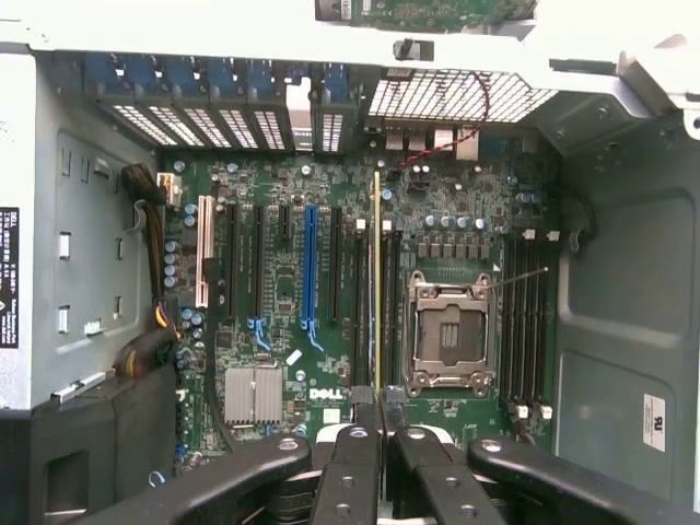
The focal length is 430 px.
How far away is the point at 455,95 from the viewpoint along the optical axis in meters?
0.274

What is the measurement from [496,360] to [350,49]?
27.0 centimetres

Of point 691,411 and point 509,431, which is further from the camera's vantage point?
point 509,431

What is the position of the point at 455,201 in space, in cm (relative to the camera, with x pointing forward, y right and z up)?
(35.6, 8.8, 5.5)

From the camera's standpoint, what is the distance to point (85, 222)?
0.241 meters

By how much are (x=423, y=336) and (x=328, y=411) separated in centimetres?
9.9

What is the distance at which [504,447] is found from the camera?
0.101 m

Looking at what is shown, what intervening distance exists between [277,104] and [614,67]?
0.182 m

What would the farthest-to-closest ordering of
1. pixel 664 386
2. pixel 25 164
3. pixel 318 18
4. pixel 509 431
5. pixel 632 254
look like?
pixel 509 431, pixel 318 18, pixel 632 254, pixel 664 386, pixel 25 164

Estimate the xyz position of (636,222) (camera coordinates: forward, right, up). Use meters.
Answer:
(0.279, 0.188, 0.030)

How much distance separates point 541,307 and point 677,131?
0.167 meters

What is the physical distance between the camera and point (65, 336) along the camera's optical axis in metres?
0.223

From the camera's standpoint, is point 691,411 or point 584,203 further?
point 584,203

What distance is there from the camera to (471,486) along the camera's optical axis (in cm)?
8.3

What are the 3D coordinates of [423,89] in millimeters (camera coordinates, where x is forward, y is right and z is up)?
(265, 46, 110)

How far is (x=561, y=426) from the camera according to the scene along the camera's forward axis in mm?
353

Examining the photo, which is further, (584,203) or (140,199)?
(584,203)

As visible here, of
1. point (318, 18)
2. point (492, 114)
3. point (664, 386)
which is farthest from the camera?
point (318, 18)

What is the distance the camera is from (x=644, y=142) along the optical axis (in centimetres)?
26.0

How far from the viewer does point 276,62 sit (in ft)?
0.754

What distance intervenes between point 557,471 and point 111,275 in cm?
27.1

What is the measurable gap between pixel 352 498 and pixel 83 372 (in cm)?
22.2

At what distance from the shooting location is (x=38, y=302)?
20.1 centimetres
